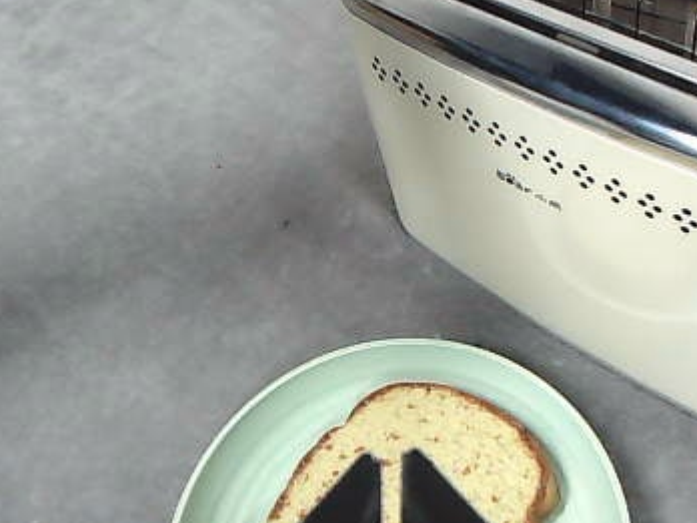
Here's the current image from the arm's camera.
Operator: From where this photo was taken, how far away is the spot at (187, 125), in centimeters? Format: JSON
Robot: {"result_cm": 61.9}
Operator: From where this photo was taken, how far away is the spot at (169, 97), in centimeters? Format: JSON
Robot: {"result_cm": 64.1}
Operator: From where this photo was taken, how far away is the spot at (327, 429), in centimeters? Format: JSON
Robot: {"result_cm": 44.2}
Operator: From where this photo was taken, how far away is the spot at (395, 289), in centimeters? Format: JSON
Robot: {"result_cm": 49.8}
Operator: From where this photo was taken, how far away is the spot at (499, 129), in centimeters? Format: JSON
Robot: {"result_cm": 34.5}
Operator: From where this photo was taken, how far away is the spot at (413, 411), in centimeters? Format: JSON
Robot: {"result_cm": 42.7}
